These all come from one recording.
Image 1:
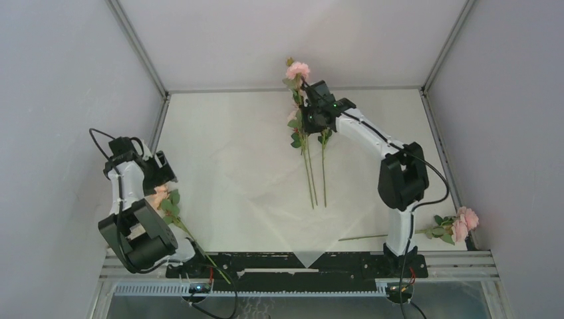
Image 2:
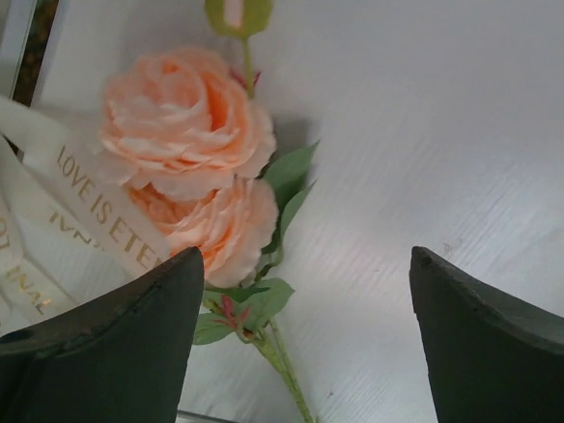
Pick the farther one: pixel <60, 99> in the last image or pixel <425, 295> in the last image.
pixel <60, 99> in the last image
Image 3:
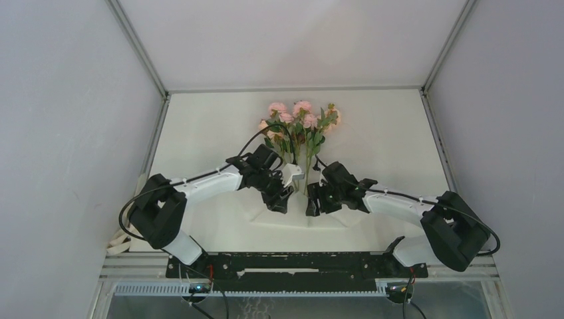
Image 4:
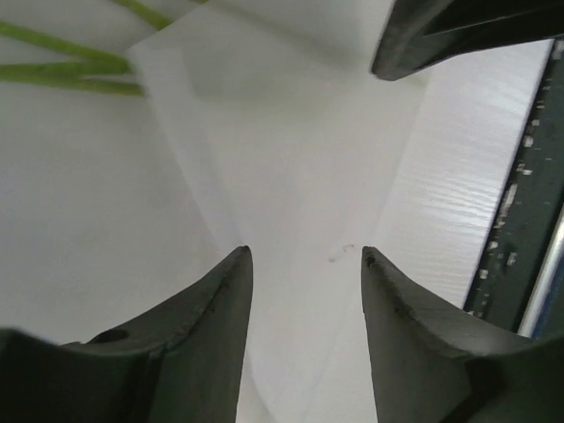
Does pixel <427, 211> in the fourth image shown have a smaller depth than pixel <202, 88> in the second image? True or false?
false
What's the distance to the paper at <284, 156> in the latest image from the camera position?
about 7.4 inches
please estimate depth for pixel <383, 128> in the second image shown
about 8.5 inches
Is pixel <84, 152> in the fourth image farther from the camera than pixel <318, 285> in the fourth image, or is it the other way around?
pixel <318, 285> in the fourth image
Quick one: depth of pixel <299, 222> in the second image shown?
about 9.4 inches
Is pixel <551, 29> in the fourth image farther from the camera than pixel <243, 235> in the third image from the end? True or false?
false
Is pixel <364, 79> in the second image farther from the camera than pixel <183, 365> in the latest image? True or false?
true
